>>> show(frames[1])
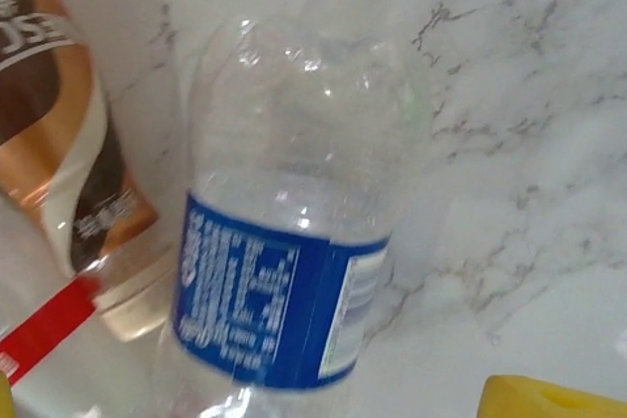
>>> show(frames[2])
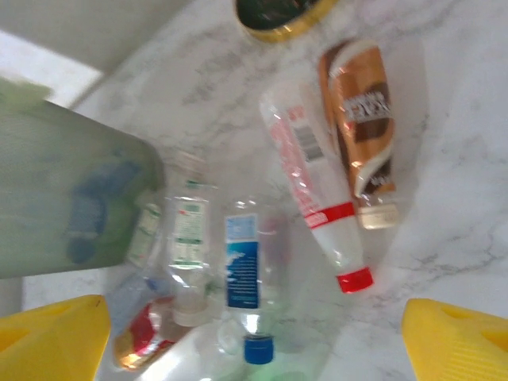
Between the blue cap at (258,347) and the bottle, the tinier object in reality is the blue cap.
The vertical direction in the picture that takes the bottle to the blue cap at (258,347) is down.
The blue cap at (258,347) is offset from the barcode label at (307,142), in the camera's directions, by 4.4cm left, 19.4cm down and 1.6cm forward.
